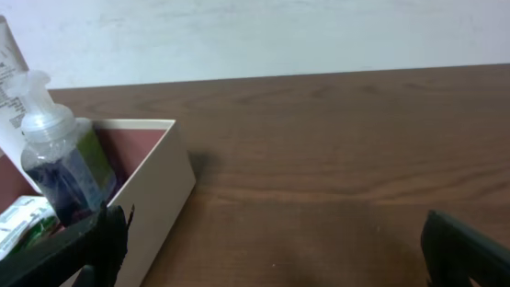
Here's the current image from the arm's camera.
| fingertip approach offset of the white plastic tube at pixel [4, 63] | 20.9 centimeters |
| lateral correction for the white plastic tube | Left |
